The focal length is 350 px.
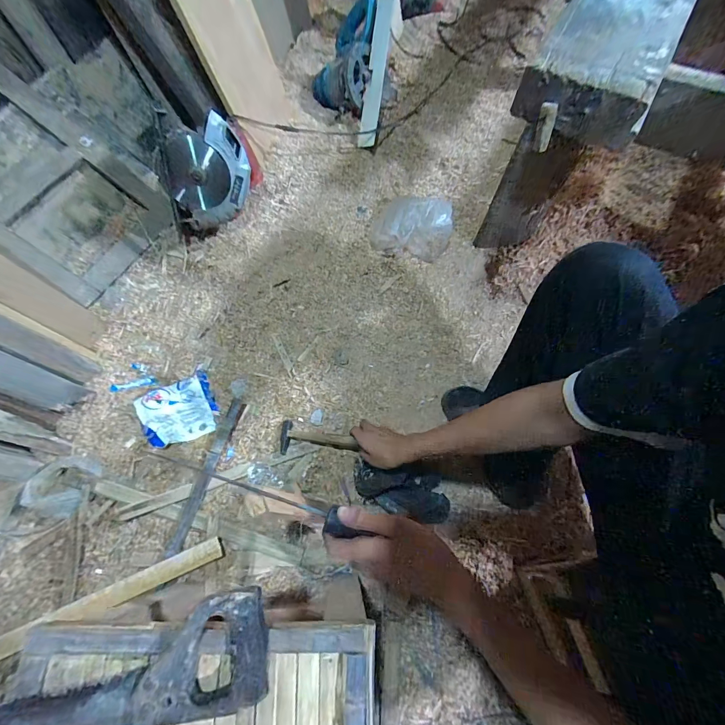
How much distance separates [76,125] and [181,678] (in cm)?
118.5

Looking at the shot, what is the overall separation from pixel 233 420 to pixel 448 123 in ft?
3.753

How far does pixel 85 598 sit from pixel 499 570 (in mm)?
760

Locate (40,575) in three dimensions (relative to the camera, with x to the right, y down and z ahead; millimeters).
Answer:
(-635, 420, 698)

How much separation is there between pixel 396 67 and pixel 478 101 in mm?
300

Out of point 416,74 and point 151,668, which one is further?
point 416,74

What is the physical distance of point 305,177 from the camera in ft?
3.285

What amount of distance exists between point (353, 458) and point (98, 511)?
1.740ft

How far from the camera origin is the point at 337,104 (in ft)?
3.682

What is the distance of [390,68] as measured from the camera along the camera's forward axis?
3.828 ft

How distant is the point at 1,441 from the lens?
2.220 ft

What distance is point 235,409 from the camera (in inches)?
30.19

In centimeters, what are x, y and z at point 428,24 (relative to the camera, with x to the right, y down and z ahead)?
(25.3, -129.4, 135.6)

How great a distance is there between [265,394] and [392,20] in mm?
1254

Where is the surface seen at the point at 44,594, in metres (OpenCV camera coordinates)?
(-0.614, 0.448, 0.684)

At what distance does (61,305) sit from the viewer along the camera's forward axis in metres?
0.786

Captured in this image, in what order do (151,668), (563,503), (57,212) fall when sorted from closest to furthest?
(151,668)
(563,503)
(57,212)

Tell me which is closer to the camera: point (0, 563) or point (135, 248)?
point (0, 563)

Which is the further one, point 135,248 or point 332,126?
point 332,126

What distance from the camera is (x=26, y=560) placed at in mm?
702

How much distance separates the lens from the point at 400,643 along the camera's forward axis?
24.64 inches

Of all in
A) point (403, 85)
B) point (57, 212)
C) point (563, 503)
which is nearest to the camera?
point (563, 503)

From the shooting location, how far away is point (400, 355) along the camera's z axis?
0.837 metres
